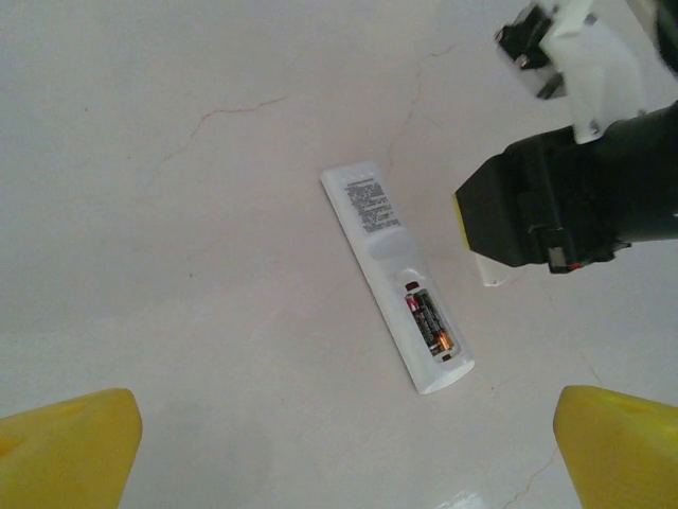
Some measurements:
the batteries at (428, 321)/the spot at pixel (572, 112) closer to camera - the spot at pixel (572, 112)
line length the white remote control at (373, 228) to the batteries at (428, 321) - 79 mm
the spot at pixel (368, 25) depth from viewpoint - 422 mm
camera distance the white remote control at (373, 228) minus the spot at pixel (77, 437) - 238 mm
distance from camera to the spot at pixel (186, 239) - 279 mm
